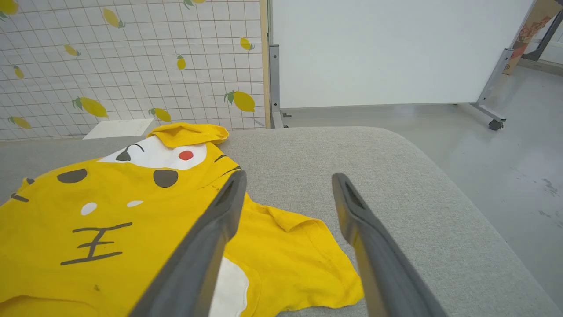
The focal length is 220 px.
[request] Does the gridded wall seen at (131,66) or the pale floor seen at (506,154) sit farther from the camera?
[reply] The pale floor
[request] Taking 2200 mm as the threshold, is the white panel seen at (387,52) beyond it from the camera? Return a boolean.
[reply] False
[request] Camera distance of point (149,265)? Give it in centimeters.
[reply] 20.8 cm
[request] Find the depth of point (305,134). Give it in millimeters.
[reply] 413 mm
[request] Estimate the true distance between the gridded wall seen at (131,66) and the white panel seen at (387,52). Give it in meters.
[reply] 1.030 m
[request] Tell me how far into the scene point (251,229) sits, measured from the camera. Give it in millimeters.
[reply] 239 mm
